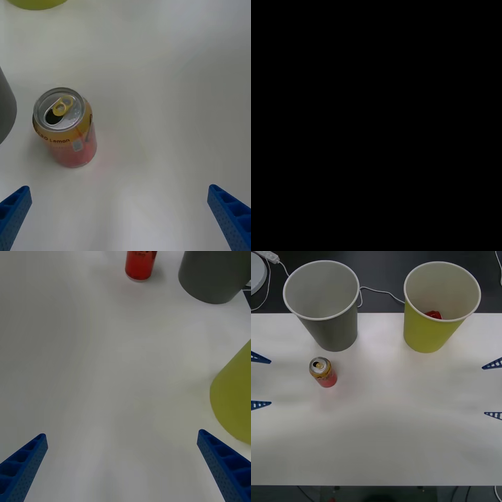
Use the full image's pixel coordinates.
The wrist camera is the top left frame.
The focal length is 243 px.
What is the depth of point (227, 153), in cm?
36.9
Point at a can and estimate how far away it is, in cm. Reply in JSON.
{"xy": [66, 131], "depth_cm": 24.7}
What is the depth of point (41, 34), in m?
0.47
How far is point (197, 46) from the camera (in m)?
0.46
